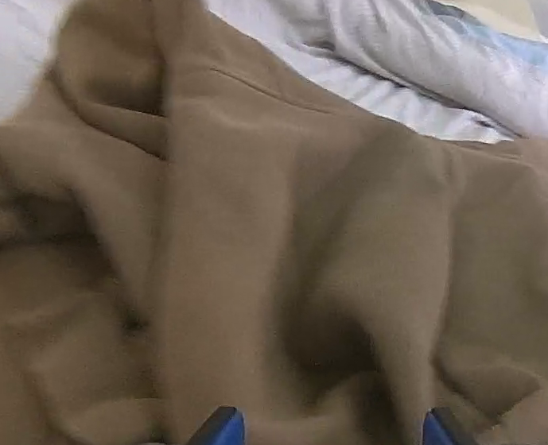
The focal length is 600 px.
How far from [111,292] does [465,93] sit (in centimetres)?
53.4

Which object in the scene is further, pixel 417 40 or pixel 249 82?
pixel 417 40

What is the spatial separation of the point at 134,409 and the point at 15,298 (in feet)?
0.316

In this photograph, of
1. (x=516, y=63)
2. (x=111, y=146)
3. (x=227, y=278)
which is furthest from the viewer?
(x=516, y=63)

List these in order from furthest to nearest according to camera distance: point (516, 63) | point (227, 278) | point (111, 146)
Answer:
point (516, 63) > point (111, 146) > point (227, 278)

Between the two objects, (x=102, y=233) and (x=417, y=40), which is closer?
(x=102, y=233)

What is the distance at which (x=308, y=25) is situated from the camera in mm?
694

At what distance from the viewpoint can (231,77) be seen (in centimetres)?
35.0

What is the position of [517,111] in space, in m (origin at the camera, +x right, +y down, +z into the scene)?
(0.286, -0.139, 0.671)

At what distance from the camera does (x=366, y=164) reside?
32.3 centimetres

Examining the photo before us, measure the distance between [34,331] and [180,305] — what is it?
0.089 metres

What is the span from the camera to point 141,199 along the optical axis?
30.3 cm

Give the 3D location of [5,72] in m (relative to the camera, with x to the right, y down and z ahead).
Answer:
(-0.219, -0.126, 0.448)

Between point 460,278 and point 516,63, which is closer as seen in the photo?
point 460,278

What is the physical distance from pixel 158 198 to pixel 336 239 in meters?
0.094

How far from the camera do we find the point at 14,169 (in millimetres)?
313

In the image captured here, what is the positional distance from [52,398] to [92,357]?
3.0 cm

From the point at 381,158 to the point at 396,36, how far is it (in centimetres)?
41.9

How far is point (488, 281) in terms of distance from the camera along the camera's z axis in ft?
0.942

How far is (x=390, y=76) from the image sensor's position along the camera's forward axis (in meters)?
0.710

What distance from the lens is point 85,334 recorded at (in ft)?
0.944

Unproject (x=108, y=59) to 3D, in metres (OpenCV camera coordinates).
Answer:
(-0.111, -0.111, 0.385)

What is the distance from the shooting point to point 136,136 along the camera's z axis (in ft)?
1.185
